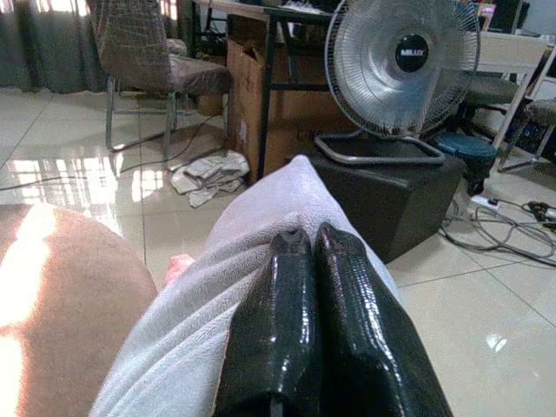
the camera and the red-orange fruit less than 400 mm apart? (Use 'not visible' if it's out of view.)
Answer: not visible
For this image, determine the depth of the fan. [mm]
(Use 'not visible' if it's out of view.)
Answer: 968 mm
